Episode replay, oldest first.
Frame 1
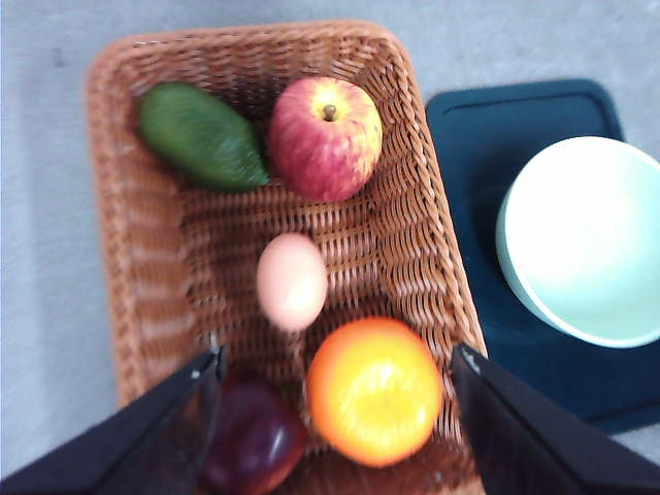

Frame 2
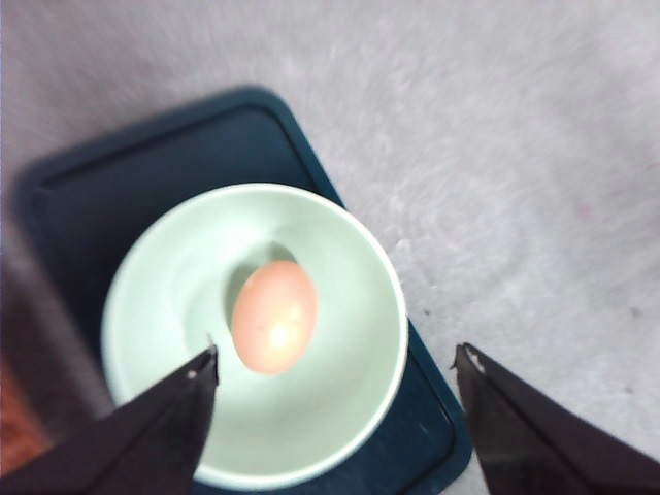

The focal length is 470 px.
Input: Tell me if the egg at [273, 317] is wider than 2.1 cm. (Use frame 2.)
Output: Yes
